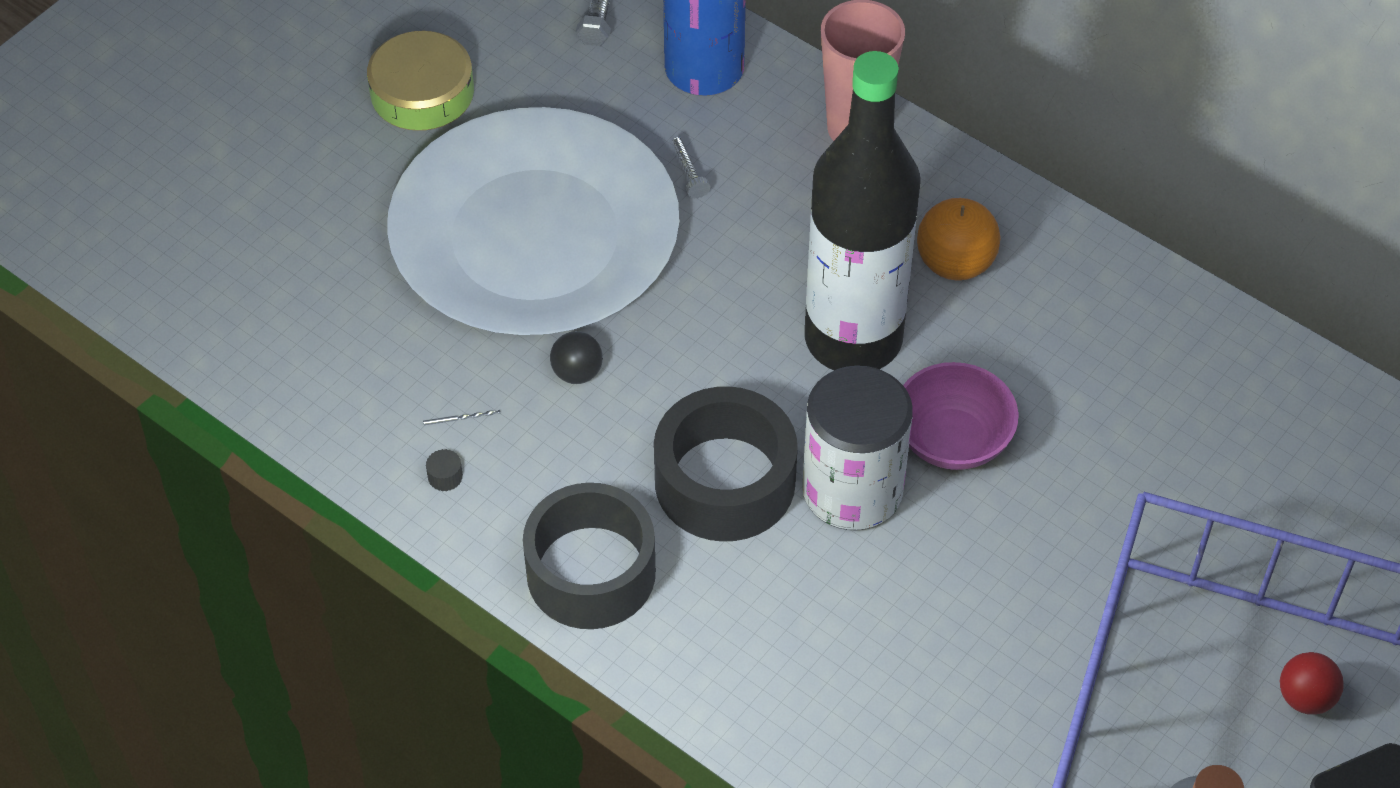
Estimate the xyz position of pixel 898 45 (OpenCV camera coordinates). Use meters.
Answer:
(0.154, -0.270, 1.929)

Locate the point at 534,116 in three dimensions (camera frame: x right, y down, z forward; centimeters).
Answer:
(-13.3, -22.4, 201.0)

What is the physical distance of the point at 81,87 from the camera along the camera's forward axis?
2059mm

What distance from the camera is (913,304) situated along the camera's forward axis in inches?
75.95

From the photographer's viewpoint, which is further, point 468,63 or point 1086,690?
point 468,63

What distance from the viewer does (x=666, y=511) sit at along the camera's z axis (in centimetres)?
181.6

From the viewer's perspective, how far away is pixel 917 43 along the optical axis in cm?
238.2

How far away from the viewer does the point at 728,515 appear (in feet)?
5.832

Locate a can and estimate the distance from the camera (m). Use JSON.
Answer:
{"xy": [420, 80], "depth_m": 2.016}

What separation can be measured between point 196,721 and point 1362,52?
107.7 centimetres

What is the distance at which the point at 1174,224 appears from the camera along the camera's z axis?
91.16 inches

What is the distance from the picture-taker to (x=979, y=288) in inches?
76.30

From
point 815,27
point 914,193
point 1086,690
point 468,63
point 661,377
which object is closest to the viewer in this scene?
point 1086,690

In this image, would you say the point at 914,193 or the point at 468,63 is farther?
the point at 468,63

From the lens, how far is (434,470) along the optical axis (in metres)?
1.821

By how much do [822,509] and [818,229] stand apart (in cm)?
20.2

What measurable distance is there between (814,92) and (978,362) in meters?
0.298

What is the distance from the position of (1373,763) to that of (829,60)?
0.670m
